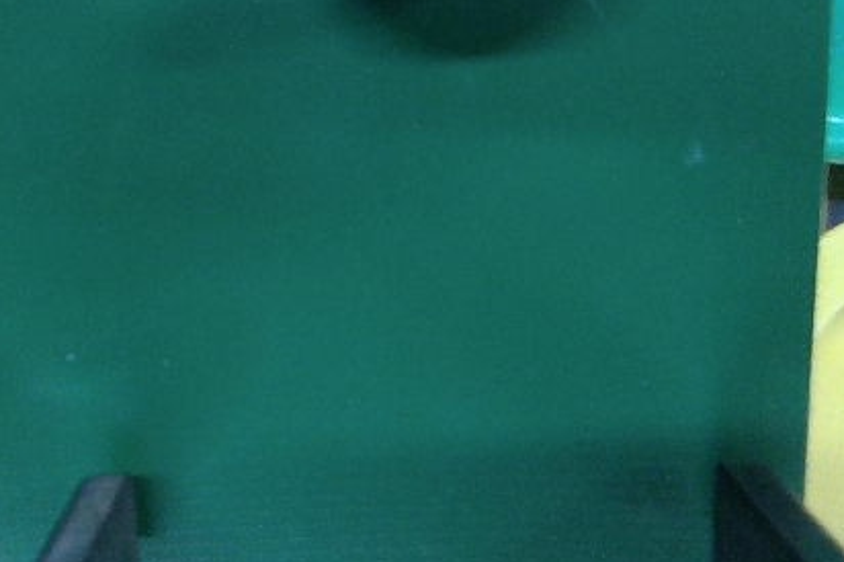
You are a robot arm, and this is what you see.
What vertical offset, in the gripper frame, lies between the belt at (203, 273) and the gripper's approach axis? Approximately 42 millimetres up.
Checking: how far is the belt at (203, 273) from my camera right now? Its depth is about 136 millimetres.
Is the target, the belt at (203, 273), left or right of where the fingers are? left
